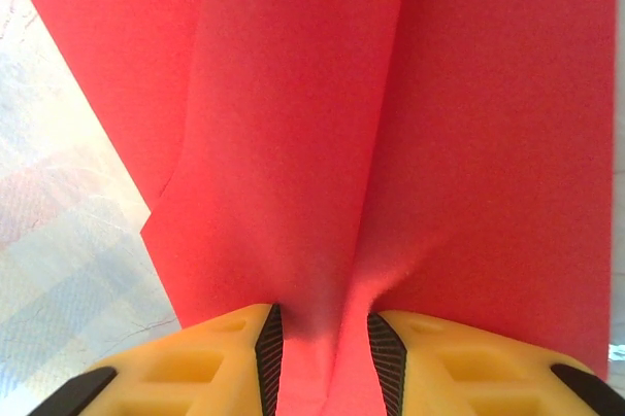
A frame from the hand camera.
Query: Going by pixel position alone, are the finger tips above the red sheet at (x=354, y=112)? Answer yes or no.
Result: no
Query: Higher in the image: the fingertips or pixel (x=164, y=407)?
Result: the fingertips
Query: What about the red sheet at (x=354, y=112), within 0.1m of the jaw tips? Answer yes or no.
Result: yes
